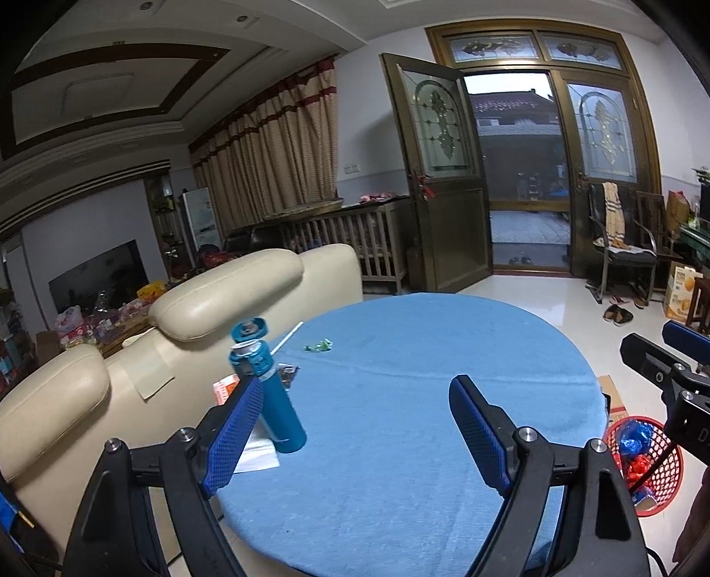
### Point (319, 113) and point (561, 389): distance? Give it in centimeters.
324.8 cm or so.

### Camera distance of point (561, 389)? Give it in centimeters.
I'd say 39.5 cm.

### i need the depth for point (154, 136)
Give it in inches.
About 110.1 in.

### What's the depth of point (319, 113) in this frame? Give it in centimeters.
Roughly 266.4 cm from the viewpoint.

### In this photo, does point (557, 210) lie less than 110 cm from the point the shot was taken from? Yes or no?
No.

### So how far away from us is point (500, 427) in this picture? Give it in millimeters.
I'd estimate 75 mm.

